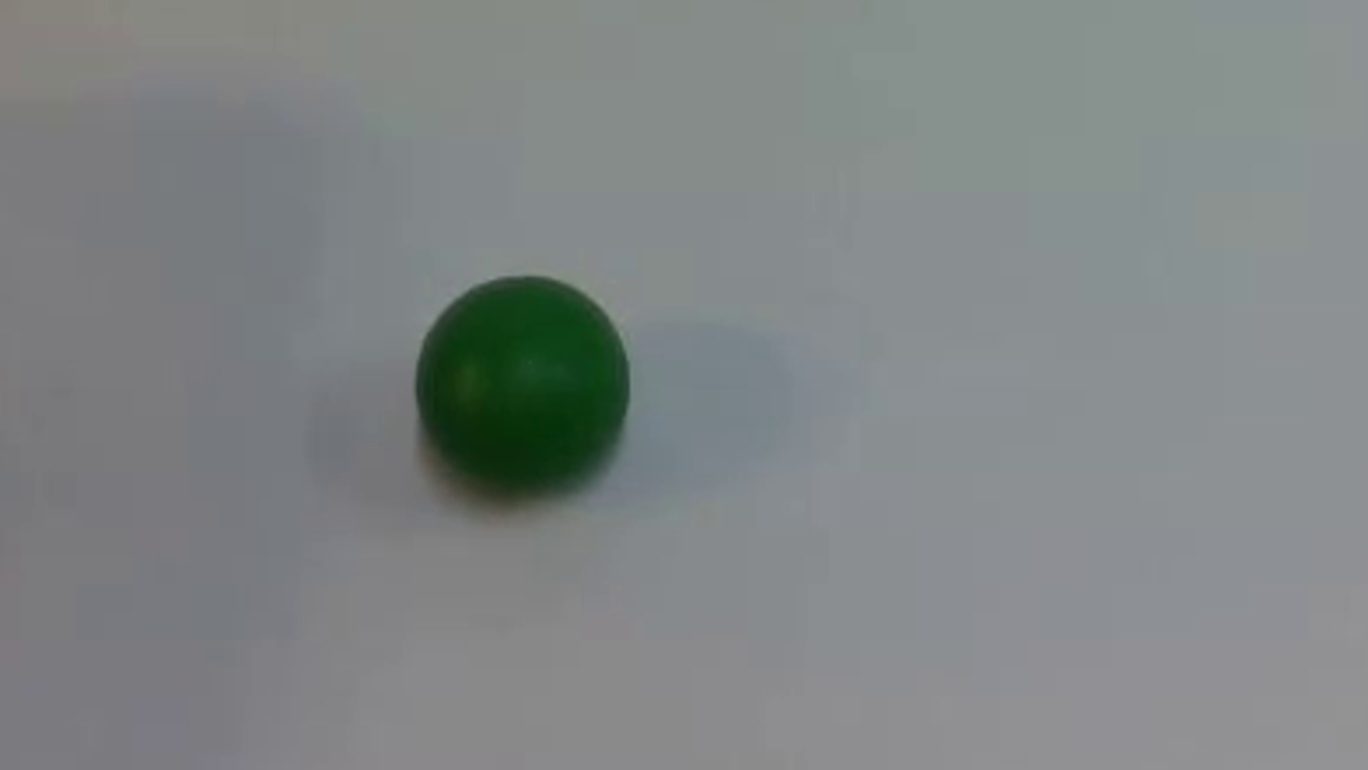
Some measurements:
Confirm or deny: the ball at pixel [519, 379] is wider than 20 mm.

yes

